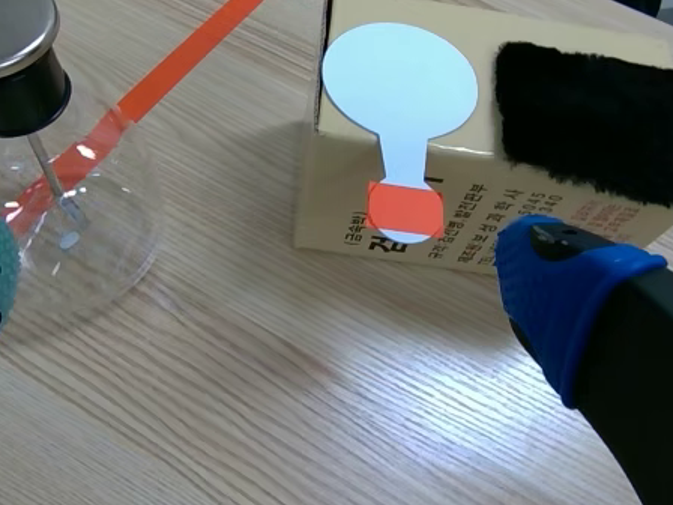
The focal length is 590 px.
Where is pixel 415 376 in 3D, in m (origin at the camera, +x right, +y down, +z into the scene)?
(0.041, 0.065, 0.316)

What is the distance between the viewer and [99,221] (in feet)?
0.910

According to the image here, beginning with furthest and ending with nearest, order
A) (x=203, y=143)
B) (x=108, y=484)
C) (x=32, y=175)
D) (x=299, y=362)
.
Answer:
(x=203, y=143) > (x=299, y=362) > (x=108, y=484) > (x=32, y=175)

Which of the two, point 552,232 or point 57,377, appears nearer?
point 552,232

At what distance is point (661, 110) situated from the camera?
0.261 m

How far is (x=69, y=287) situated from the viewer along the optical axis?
28.3 centimetres

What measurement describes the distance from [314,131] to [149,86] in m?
0.187

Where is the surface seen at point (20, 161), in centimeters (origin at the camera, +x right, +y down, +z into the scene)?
(-12.6, -3.6, 22.7)

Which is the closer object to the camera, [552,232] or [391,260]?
[552,232]

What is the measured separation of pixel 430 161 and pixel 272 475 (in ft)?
0.541

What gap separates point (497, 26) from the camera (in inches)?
11.41

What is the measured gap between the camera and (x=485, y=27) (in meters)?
0.288

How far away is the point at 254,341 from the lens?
1.027ft

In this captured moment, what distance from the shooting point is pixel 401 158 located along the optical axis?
0.245m

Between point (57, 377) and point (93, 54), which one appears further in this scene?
point (93, 54)

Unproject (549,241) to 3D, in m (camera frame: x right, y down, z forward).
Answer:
(0.035, -0.002, 0.099)

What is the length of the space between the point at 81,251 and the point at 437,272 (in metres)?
0.193

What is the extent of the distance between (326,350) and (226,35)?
0.800 feet

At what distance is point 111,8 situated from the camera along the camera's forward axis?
16.18 inches

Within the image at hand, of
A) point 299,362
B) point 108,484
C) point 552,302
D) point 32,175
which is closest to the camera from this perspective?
point 552,302

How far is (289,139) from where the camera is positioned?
1.241 ft

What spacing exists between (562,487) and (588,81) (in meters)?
0.198

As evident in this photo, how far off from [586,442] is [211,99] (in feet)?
0.988
